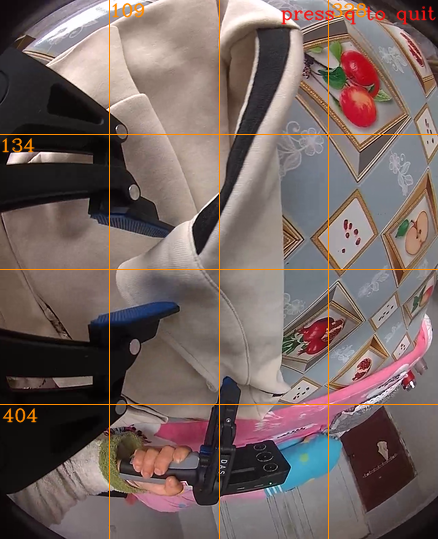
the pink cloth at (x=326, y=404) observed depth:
38.2 centimetres
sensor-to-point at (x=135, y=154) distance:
9.0 centimetres
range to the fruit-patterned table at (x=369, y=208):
15.9 centimetres
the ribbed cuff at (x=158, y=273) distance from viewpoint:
10.4 centimetres
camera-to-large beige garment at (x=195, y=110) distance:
8.9 centimetres
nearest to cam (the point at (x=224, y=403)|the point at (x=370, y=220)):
The point at (x=370, y=220)
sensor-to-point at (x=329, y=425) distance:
69.8 centimetres
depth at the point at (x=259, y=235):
10.7 centimetres
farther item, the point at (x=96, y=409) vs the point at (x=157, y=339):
The point at (x=157, y=339)
